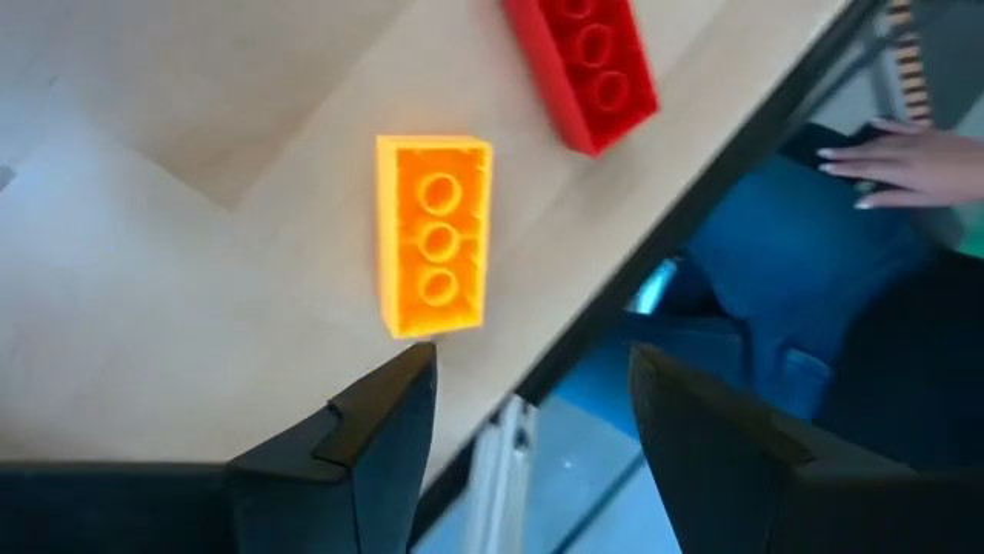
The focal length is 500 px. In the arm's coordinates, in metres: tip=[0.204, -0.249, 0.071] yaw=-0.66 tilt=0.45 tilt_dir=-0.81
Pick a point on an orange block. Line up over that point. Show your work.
Orange block: at (435, 256)
Going straight down, the gripper lands at: (436, 263)
Offset right in the picture ≈ 0.000 m
Offset up in the picture ≈ 0.002 m
Picture right, in the arm's axes = (cos(yaw), sin(yaw)) = (cos(-0.66), sin(-0.66)) = (0.790, -0.613)
Picture up, in the arm's axes = (-sin(yaw), cos(yaw)) = (0.613, 0.790)
Move = offset right × picture right + offset up × picture up = 0.000 × (0.790, -0.613) + 0.002 × (0.613, 0.790) = (0.001, 0.002) m
New position = tip + move = (0.204, -0.249) + (0.001, 0.002) = (0.205, -0.247) m
Length of the move = √(0.001² + 0.002²) = 0.002 m
Lined up before moving (within 0.02 m)? 0.002 < 0.02, so yes
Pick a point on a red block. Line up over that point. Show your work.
Red block: at (585, 70)
Going straight down, the gripper lands at: (436, 263)
Offset right in the picture ≈ 0.057 m
Offset up in the picture ≈ 0.059 m
Picture right, in the arm's axes = (cos(yaw), sin(yaw)) = (cos(-0.66), sin(-0.66)) = (0.790, -0.613)
Picture up, in the arm's axes = (-sin(yaw), cos(yaw)) = (0.613, 0.790)
Move = offset right × picture right + offset up × picture up = 0.057 × (0.790, -0.613) + 0.059 × (0.613, 0.790) = (0.081, 0.012) m
New position = tip + move = (0.204, -0.249) + (0.081, 0.012) = (0.285, -0.237) m
Length of the move = √(0.081² + 0.012²) = 0.082 m
Lined up before moving (within 0.02 m)? 0.082 ≥ 0.02, so no
